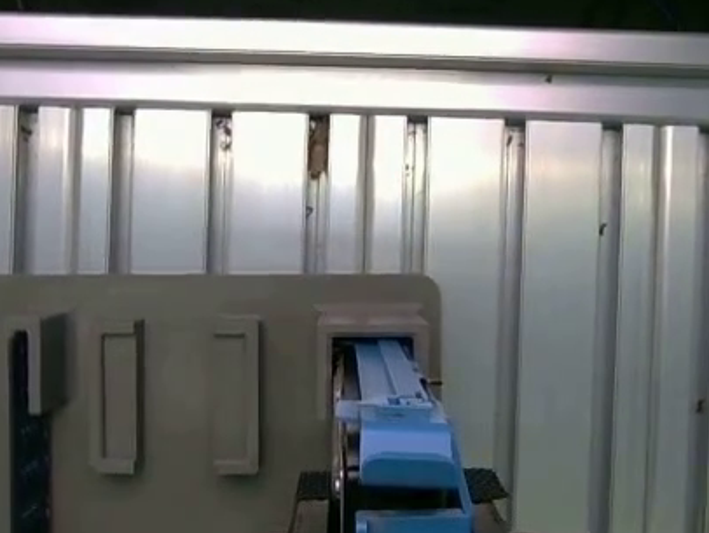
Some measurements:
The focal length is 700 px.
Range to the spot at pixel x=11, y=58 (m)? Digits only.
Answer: 0.278
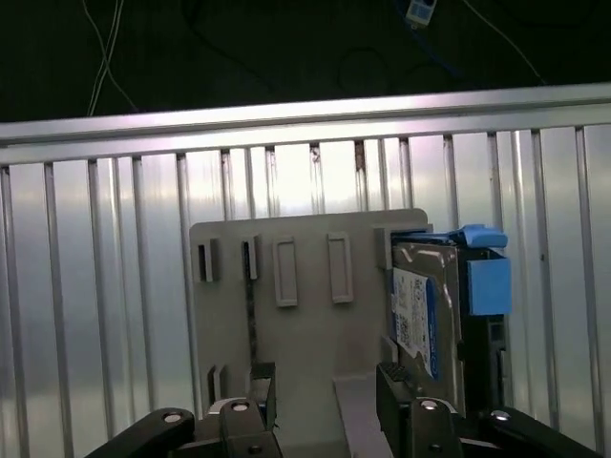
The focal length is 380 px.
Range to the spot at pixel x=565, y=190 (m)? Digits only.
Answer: 0.337
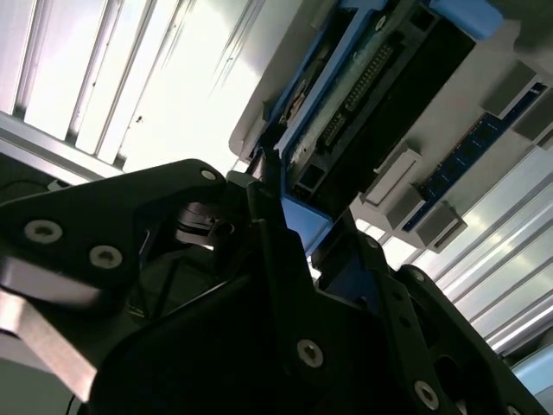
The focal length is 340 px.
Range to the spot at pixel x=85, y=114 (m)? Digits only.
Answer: 0.263
